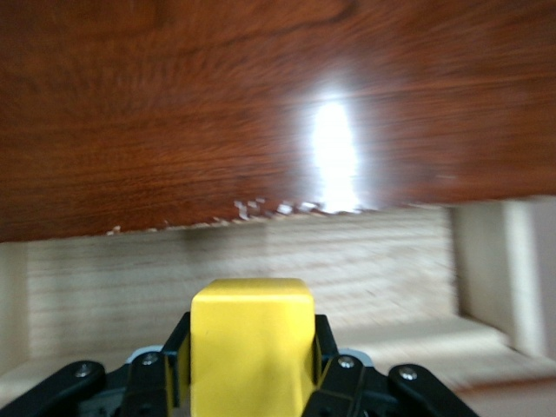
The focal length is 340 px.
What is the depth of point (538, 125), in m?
0.162
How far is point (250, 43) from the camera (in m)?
0.154
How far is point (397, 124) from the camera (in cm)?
15.7
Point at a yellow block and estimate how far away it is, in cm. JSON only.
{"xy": [252, 325], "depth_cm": 13.6}
